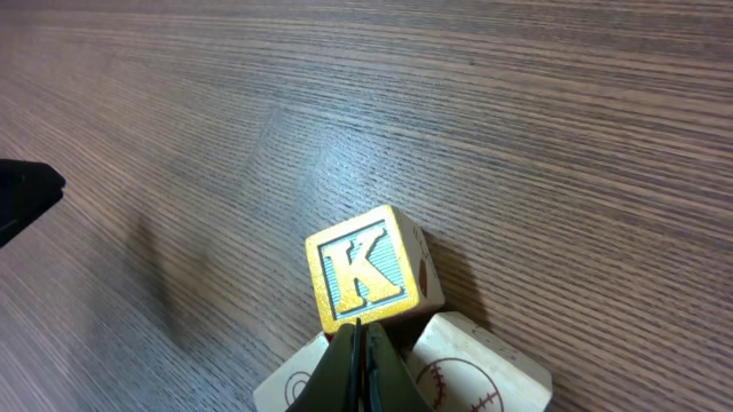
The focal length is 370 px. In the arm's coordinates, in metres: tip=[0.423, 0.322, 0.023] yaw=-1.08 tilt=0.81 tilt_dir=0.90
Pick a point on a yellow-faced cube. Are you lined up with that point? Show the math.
Yellow-faced cube: pixel (364, 275)
Where the gripper would land if it went straight down: (398, 336)
Error right in the picture ≈ 0.000 m
Error up in the picture ≈ 0.017 m
Picture right, in the arm's axes = (cos(yaw), sin(yaw)) = (cos(-1.08), sin(-1.08)) = (0.471, -0.882)
Picture up, in the arm's axes = (-sin(yaw), cos(yaw)) = (0.882, 0.471)
Move = error right * picture right + error up * picture up = 0.000 * (0.471, -0.882) + 0.017 * (0.882, 0.471) = (0.015, 0.008) m
Target = tip + move = (0.423, 0.322) + (0.015, 0.008) = (0.438, 0.330) m
Length of the move = sqrt(0.015^2 + 0.008^2) = 0.017 m
Lined up (within 0.02 m)? 0.017 < 0.02, so yes
